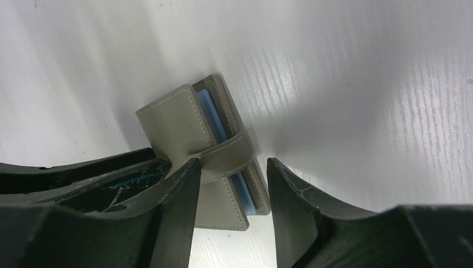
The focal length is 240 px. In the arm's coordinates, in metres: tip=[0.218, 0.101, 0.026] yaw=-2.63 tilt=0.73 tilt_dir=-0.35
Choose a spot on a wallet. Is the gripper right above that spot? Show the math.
Wallet: at (189, 120)
Spot straight below the gripper: (234, 160)
Gap right in the picture ≈ -0.034 m
Gap up in the picture ≈ 0.021 m
Picture right, in the arm's axes = (cos(yaw), sin(yaw)) = (cos(-2.63), sin(-2.63)) = (-0.872, -0.490)
Picture up, in the arm's axes = (-sin(yaw), cos(yaw)) = (0.490, -0.872)
Move = gap right × picture right + gap up × picture up = -0.034 × (-0.872, -0.490) + 0.021 × (0.490, -0.872) = (0.040, -0.002) m
New position = tip + move = (0.218, 0.101) + (0.040, -0.002) = (0.258, 0.099) m
Distance to move = √(0.040² + (-0.002)²) = 0.040 m
Lined up (within 0.02 m)? 0.040 ≥ 0.02, so no
